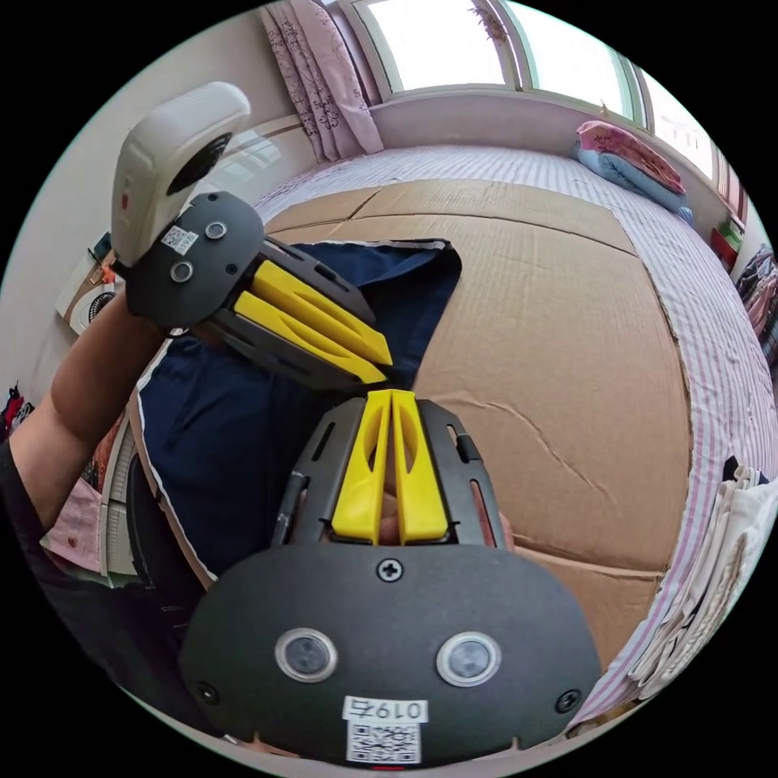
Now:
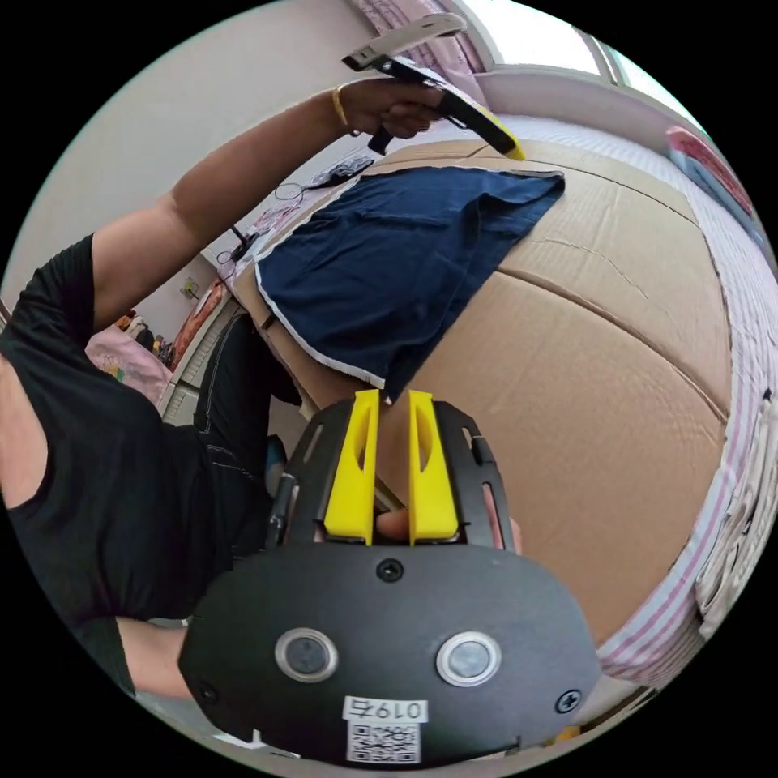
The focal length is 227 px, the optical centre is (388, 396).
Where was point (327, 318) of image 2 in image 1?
[204, 522]
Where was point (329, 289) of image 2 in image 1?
[197, 474]
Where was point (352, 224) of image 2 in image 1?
[210, 357]
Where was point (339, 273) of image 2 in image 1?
[203, 448]
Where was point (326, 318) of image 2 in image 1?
[203, 521]
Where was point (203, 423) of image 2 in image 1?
[144, 575]
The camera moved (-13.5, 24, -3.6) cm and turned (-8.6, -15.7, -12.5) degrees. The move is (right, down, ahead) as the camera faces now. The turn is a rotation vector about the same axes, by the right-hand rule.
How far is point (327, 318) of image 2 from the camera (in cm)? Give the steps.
Match in image 1: (204, 522)
Lens distortion: too large to triangulate
Estimated depth ≈ 39.6 cm
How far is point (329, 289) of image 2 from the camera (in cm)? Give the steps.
Match in image 1: (197, 474)
Lens distortion: too large to triangulate
Estimated depth ≈ 43.2 cm
